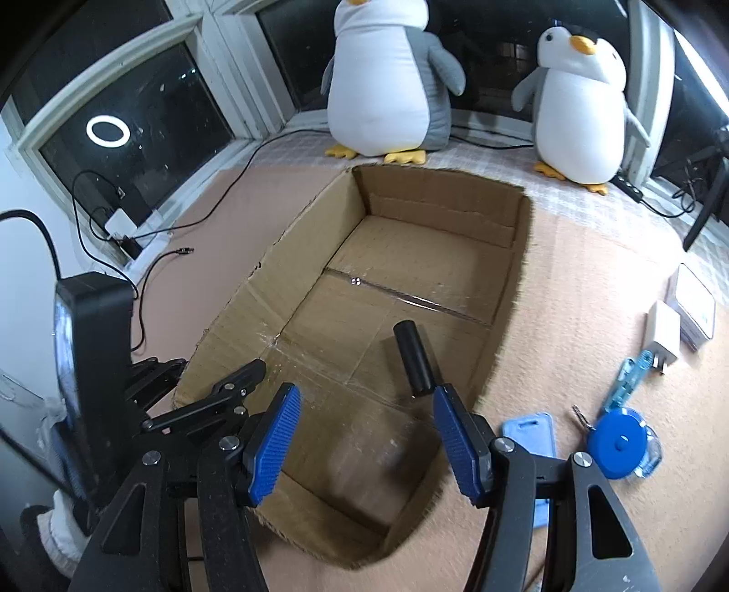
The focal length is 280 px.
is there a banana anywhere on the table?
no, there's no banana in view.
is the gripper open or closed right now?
it's open
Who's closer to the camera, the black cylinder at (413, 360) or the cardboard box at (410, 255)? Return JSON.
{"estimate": "black cylinder"}
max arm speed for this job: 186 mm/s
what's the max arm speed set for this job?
the max arm speed is 186 mm/s.
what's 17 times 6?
17 times 6 is 102.
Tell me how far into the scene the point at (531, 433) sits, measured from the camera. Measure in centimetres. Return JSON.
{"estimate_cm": 14.9}
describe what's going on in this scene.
a black gripper with blue fingertips is reaching over an open cardboard box that has a dark cylinder inside. two stuffed penguins sit by the windows at the back, and a few small blue and white items lie on the right side of the table. some black cables run along the left and back.
